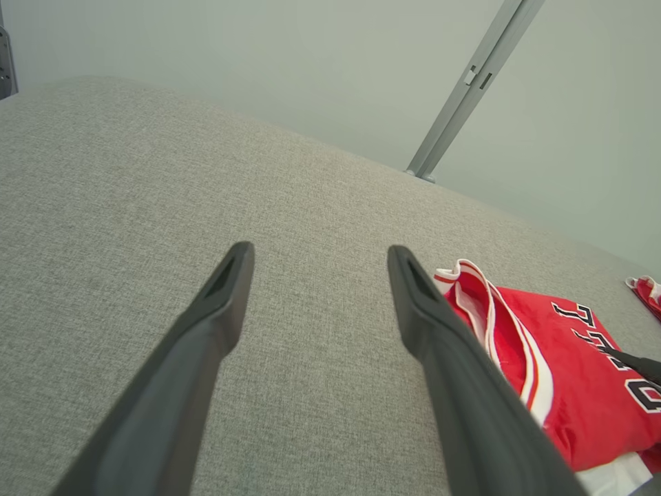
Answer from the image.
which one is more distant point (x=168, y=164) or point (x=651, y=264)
point (x=651, y=264)
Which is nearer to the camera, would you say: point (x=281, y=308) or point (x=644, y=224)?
point (x=281, y=308)
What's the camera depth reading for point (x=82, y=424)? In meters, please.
around 0.147 m
